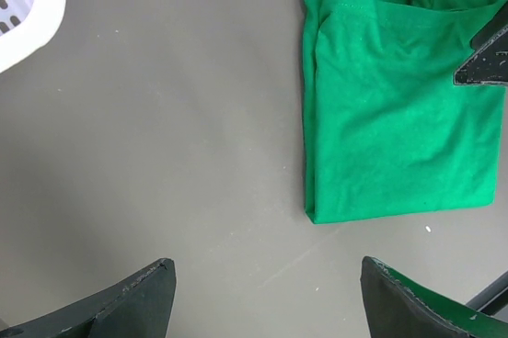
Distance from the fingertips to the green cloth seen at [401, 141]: 25.3 cm.
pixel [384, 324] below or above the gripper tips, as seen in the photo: Below.
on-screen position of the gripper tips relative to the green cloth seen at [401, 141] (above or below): Below.
